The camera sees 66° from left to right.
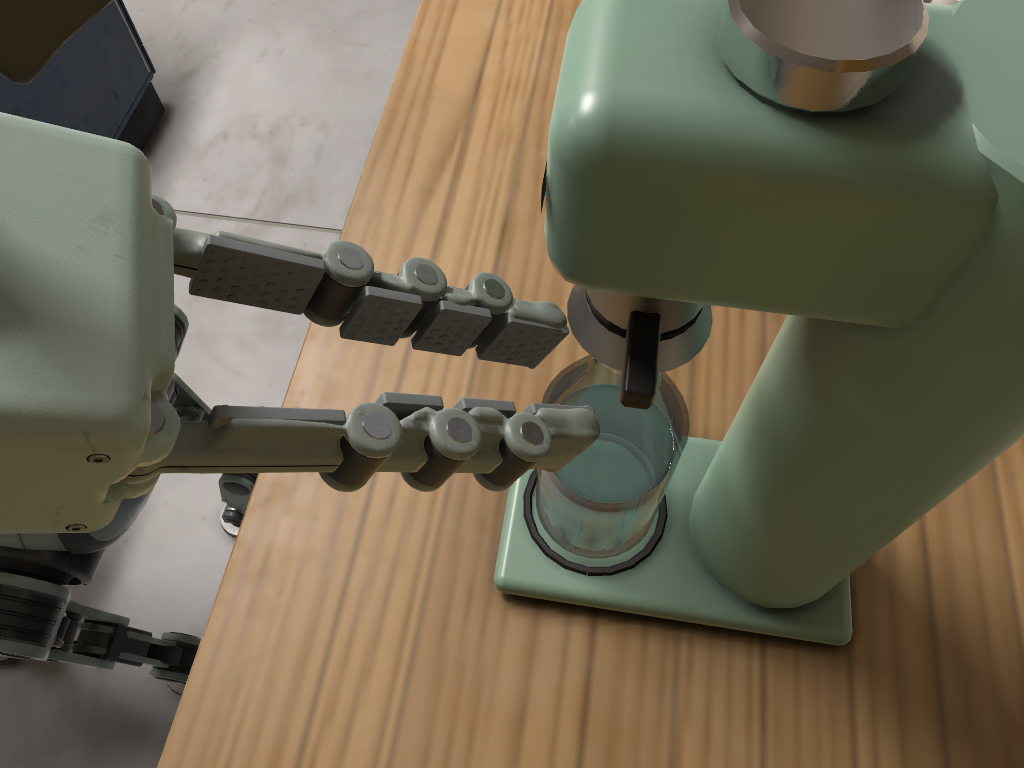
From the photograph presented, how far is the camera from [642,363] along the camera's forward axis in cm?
28.5

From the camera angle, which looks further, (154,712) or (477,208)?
(154,712)

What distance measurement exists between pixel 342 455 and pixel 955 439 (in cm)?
22.2

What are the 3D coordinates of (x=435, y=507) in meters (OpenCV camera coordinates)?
(-0.054, 0.087, 0.556)

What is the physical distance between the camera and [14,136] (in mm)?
173

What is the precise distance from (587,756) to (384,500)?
0.700 feet

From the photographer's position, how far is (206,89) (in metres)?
2.098

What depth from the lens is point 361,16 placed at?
224.5 cm

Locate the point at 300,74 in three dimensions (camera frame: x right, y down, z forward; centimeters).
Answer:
(-56.9, -83.3, 212.4)

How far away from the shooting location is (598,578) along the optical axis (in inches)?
20.09

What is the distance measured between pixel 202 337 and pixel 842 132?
5.509 feet

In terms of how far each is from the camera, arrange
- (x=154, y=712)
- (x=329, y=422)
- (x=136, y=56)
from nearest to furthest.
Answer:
(x=329, y=422)
(x=154, y=712)
(x=136, y=56)

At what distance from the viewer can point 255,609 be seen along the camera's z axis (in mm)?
522

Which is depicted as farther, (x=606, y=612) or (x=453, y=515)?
(x=453, y=515)

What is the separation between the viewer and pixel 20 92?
61.11 inches

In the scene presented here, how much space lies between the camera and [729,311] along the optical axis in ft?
2.092

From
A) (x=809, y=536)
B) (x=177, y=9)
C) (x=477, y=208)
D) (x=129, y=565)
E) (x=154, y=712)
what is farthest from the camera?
(x=177, y=9)

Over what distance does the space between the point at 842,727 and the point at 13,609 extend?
79.0cm

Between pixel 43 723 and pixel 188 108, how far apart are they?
1.487m

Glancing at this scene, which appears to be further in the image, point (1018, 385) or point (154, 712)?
point (154, 712)

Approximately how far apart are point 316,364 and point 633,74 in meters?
0.446

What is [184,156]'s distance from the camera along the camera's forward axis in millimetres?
1976

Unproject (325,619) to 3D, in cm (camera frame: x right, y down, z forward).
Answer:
(-12.2, 15.5, 51.8)
